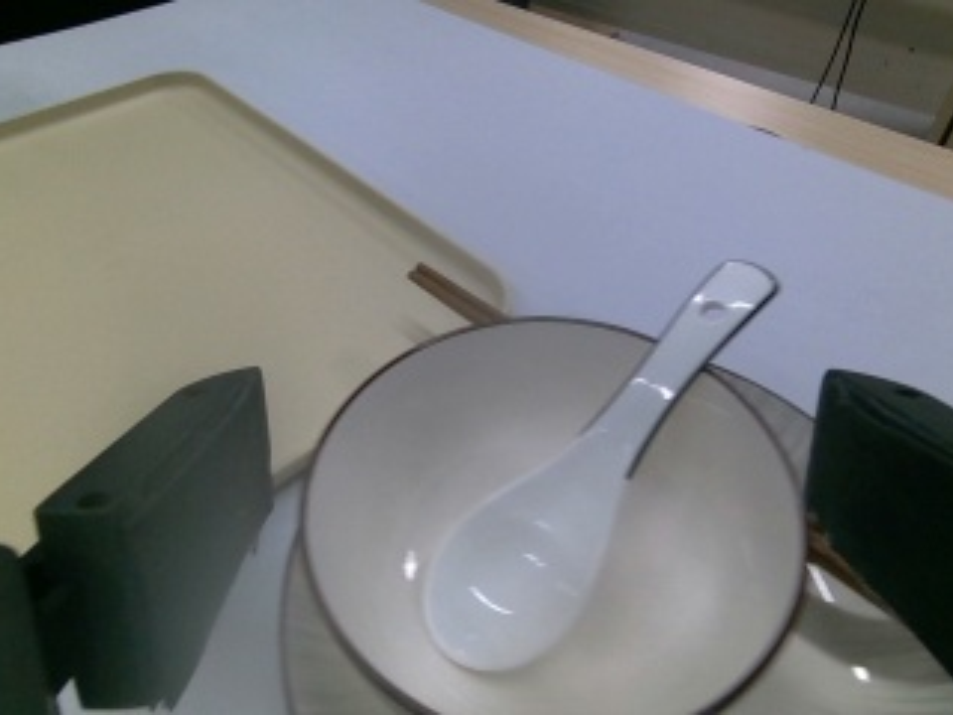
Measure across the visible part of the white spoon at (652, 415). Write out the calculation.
Physical size ≈ 13.3 cm
Edge pixels: (444, 654), (772, 279)
Size in the image = √((772 − 444)² + (654 − 279)²) = 498 px
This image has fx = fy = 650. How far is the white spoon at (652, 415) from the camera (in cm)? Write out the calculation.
Distance = focal length × physical size ÷ size in the image = 650 × 13.3 ÷ 498 = 17.4 cm
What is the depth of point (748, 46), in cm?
141.6
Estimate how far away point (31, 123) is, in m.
0.440
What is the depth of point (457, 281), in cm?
31.2
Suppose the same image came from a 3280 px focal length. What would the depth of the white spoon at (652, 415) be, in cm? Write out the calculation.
Distance = focal length × physical size ÷ size in the image = 3280 × 13.3 ÷ 498 = 87.6 cm
